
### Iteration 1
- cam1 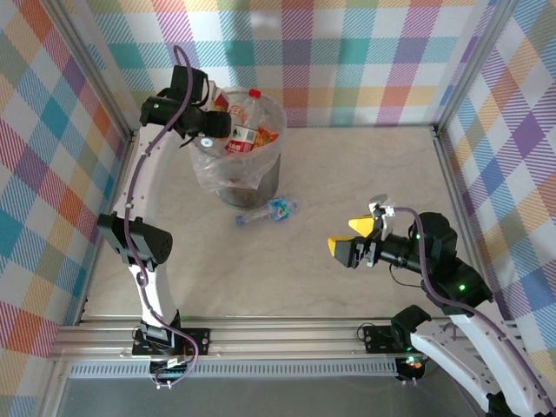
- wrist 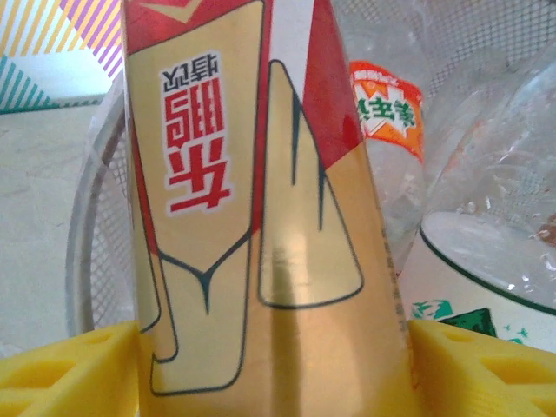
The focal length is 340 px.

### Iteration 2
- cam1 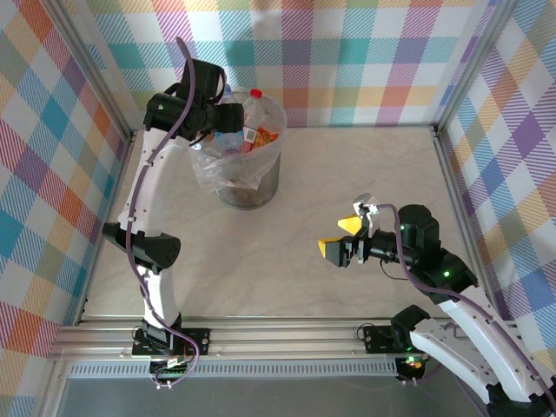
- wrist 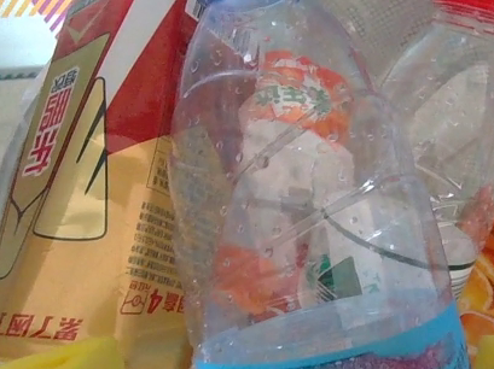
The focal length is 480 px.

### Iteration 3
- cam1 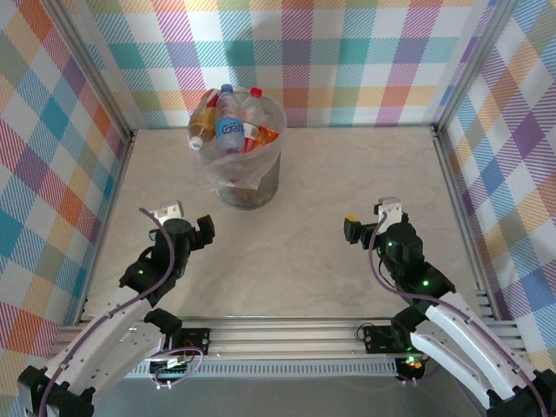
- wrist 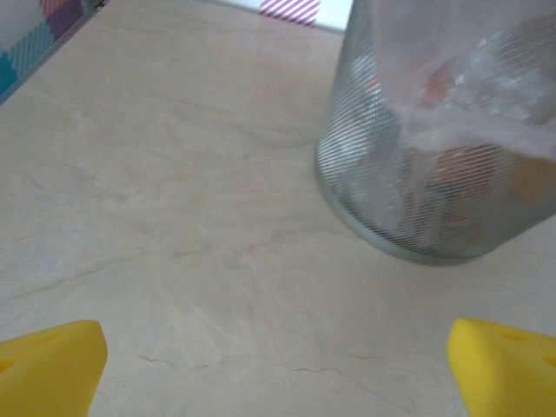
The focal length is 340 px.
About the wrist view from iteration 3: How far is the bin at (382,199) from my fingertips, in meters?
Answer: 0.203 m.
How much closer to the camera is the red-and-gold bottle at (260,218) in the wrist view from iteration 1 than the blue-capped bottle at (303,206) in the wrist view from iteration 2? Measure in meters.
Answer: 0.044 m.
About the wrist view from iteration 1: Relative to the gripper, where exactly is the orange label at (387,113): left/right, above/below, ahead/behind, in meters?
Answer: 0.045 m right / 0.047 m up / 0.072 m forward.
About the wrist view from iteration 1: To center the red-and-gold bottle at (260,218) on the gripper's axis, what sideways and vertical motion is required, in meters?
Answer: 0.003 m left / 0.040 m up.
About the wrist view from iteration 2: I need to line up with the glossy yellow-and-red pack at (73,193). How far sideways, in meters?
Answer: 0.062 m left.
